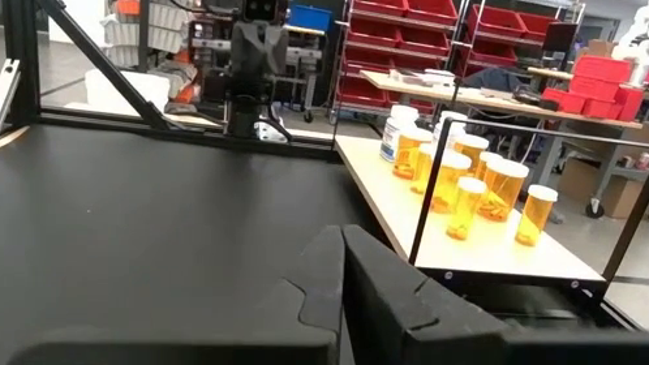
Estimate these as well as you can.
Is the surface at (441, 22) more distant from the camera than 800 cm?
No
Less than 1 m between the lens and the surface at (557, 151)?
No
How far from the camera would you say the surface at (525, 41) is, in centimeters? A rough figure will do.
Approximately 455 cm
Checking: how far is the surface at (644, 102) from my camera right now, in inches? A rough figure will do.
Approximately 123 in
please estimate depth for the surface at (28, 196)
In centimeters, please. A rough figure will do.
Approximately 45 cm
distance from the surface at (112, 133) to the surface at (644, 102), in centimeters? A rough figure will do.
Approximately 362 cm
